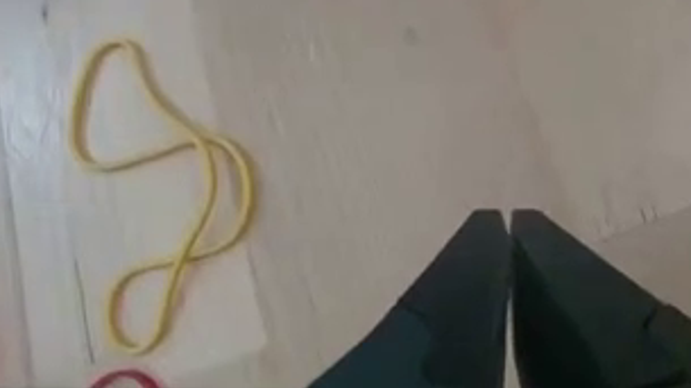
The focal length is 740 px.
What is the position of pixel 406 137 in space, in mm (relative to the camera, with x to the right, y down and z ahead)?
(17, -16, 200)

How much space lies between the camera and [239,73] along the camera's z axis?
23.2cm

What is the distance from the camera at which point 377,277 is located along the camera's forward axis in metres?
0.20

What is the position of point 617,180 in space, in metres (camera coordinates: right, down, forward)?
(0.065, -0.003, 0.170)

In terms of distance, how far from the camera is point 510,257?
8.9 centimetres

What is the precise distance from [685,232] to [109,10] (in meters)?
0.20

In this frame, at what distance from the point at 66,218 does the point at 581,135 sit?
0.18 m

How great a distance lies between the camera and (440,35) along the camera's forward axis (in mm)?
197

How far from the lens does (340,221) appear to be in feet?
0.68

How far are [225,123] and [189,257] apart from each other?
0.04 m

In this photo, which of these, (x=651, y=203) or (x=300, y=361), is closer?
(x=651, y=203)

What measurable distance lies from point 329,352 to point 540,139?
8.1 centimetres

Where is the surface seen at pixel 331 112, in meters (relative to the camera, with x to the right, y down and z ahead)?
(-0.003, -0.024, 0.213)

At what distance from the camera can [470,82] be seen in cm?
19.2

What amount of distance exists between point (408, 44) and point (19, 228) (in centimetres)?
15.9

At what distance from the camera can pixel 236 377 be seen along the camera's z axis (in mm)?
220

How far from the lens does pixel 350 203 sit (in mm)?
207

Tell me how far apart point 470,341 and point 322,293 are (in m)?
0.14

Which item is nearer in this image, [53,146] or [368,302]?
[368,302]

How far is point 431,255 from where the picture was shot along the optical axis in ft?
0.63

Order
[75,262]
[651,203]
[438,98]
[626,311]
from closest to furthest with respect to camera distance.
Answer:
[626,311], [651,203], [438,98], [75,262]

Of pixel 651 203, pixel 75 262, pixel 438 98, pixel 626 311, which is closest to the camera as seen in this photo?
pixel 626 311
